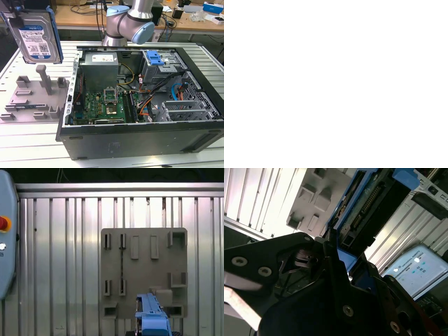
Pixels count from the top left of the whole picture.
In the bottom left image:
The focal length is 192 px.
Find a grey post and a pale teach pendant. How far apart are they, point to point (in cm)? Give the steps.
Grey post: pixel (163, 294), depth ≈ 32.3 cm
Pale teach pendant: pixel (0, 260), depth ≈ 42.9 cm
Offset across the image ≈ 36.2 cm
Depth offset = 42.9 - 32.3 = 10.6 cm
Distance = √(offset across the image² + depth offset²) = √(36.2² + 10.6²) = 37.7 cm
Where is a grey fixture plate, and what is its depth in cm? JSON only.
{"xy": [131, 270], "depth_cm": 46.1}
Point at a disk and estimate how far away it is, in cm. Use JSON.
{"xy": [151, 315], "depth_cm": 14.3}
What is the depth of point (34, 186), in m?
0.467
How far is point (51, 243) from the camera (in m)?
0.472
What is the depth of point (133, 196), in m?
0.473
